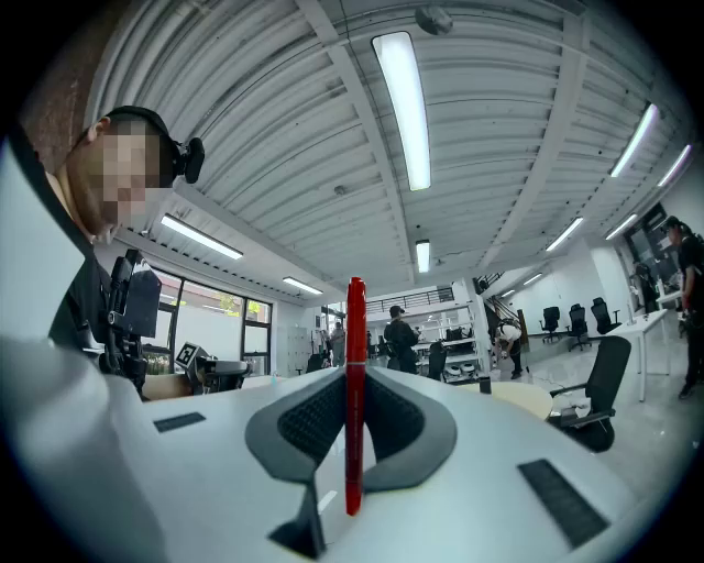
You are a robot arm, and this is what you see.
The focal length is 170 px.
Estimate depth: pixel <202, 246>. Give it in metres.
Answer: 2.25 m.
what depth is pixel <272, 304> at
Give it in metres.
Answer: 4.74 m.
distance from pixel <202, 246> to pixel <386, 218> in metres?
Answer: 3.09 m.
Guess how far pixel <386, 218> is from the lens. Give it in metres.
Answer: 2.18 m.
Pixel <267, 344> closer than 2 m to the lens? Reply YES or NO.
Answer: NO.
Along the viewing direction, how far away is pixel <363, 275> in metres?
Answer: 3.94 m.
